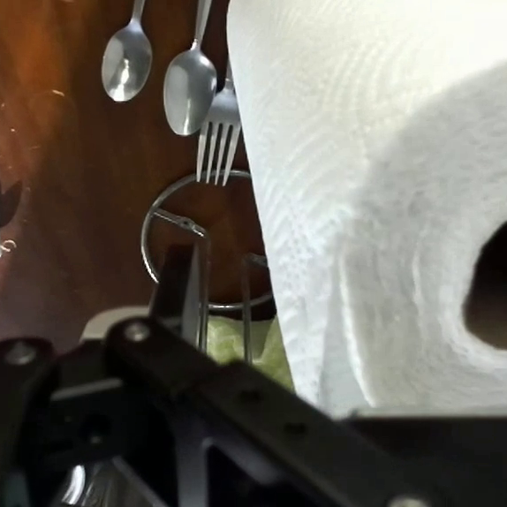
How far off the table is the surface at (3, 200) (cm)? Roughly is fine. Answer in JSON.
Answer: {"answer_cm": 0}
